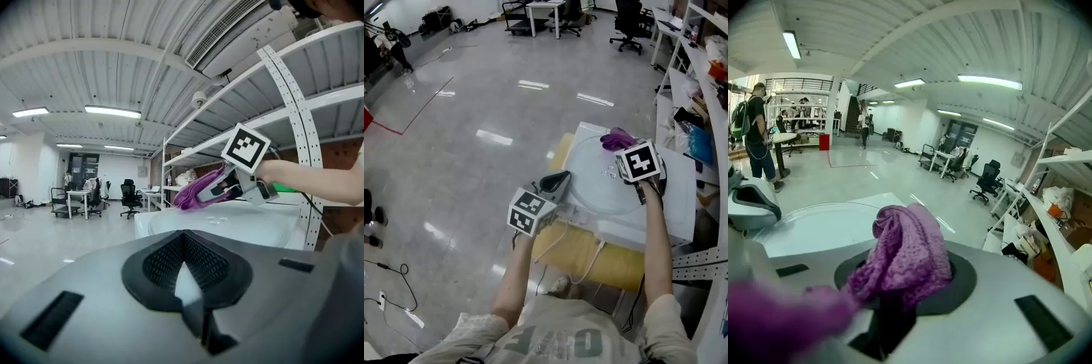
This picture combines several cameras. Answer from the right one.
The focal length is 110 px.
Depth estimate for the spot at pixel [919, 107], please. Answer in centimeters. Roughly 454.8 cm
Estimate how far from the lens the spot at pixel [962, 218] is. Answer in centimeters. Roughly 193.7 cm
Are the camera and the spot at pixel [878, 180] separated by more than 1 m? Yes
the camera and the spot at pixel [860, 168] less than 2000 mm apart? No
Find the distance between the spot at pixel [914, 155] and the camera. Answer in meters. Roughly 5.292 m
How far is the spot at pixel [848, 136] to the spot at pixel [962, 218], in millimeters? Roughly 5406 mm
